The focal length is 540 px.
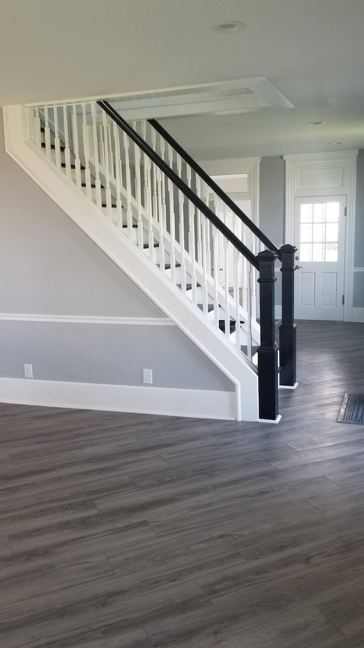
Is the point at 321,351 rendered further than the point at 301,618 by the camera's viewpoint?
Yes

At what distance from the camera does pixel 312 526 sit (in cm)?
257

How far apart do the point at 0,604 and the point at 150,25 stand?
2.60 metres

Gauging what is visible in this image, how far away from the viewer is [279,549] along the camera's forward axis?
7.86 feet

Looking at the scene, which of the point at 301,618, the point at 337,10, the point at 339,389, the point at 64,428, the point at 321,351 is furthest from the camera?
the point at 321,351

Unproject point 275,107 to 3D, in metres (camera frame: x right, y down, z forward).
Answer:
(0.76, -1.76, 4.41)

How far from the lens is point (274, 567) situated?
2.27 meters

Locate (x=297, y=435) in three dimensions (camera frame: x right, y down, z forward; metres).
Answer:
(0.79, 0.76, 3.72)

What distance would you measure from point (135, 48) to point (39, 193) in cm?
163

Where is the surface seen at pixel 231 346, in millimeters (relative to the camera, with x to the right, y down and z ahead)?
(367, 168, 4012)

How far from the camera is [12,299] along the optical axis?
446 cm

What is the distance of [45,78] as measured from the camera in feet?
11.1

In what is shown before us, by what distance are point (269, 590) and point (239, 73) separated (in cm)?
292

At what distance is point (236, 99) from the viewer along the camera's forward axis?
4175 mm

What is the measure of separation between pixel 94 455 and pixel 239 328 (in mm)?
1428

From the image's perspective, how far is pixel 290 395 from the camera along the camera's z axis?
4586mm

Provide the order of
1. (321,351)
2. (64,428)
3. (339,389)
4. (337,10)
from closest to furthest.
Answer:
(337,10), (64,428), (339,389), (321,351)

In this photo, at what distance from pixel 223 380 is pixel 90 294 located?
1.24 meters

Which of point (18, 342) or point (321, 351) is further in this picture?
point (321, 351)

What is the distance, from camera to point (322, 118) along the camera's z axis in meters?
5.09

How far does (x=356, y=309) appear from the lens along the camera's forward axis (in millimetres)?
7780

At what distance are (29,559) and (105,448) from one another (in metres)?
1.25
